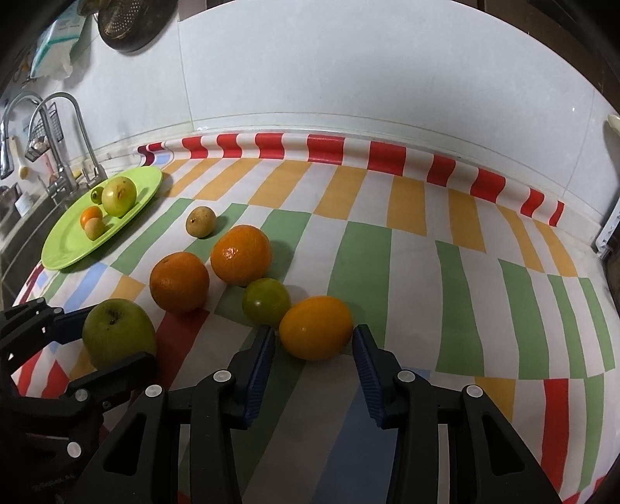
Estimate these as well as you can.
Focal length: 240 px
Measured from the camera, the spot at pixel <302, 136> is 0.257m away.
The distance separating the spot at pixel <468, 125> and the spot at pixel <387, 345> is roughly 0.266m.
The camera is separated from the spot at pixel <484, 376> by 0.107m.
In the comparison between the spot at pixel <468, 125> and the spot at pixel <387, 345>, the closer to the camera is the spot at pixel <387, 345>.
